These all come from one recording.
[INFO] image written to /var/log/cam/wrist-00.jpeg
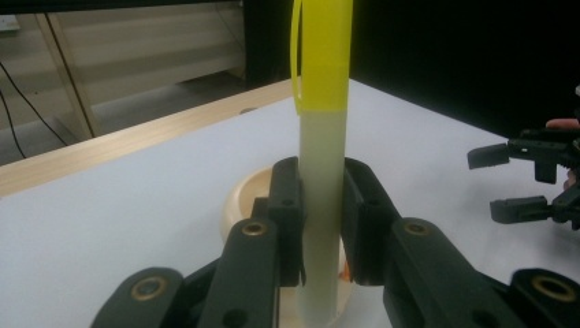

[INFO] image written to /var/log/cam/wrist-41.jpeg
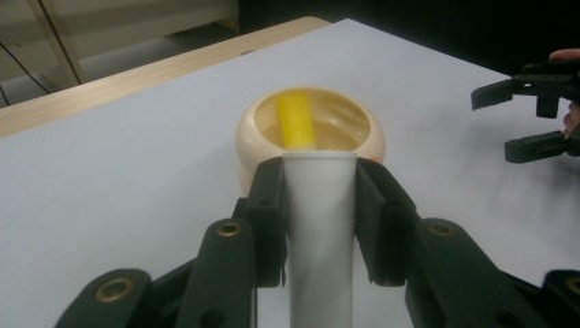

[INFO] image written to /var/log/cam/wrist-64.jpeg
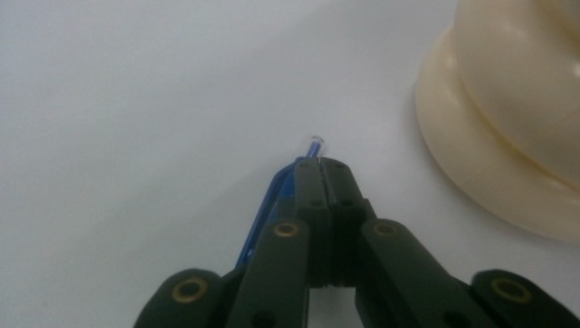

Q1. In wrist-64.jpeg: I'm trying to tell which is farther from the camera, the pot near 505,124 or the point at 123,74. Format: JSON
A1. {"estimate": "point at 123,74"}

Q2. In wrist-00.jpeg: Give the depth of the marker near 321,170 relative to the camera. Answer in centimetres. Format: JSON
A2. {"estimate_cm": 9.2}

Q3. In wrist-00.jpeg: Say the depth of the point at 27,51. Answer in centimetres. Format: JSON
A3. {"estimate_cm": 109.1}

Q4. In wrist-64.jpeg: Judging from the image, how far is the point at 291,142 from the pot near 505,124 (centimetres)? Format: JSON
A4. {"estimate_cm": 7.4}

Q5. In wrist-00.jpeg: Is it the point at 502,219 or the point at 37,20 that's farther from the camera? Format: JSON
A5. {"estimate": "point at 37,20"}

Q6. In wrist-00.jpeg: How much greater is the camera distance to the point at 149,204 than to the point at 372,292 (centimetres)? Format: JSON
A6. {"estimate_cm": 6.1}

